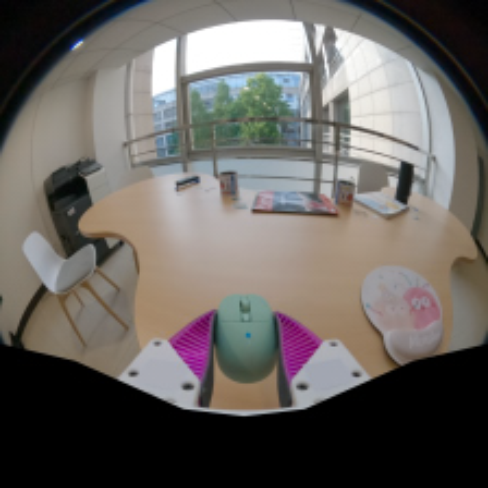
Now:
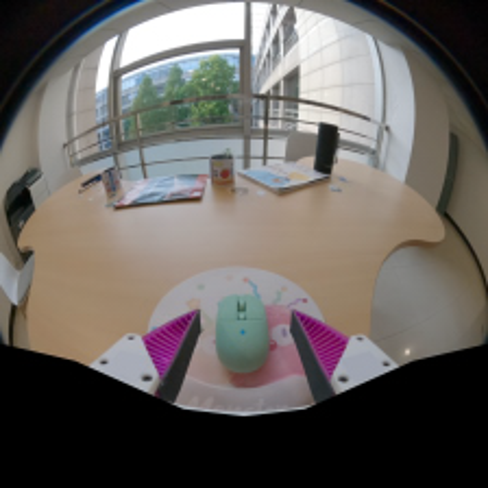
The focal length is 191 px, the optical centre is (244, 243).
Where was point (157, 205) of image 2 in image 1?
[301, 215]
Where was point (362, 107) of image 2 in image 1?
[411, 137]
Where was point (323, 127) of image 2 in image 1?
[403, 164]
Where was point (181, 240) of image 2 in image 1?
[347, 246]
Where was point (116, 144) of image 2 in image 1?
[186, 152]
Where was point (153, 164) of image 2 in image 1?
hidden
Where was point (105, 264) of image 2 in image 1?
[286, 260]
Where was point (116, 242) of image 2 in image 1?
[284, 242]
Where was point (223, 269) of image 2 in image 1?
[386, 266]
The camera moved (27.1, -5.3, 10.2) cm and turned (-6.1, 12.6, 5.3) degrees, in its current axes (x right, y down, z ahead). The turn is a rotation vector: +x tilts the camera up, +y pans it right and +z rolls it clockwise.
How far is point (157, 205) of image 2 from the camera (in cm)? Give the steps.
Match in image 1: (301, 215)
Lens distortion: too large to triangulate
Depth by eye ≈ 46.7 cm
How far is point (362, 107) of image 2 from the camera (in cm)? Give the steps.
Match in image 1: (411, 137)
Lens distortion: too large to triangulate
Depth by eye ≈ 157.1 cm
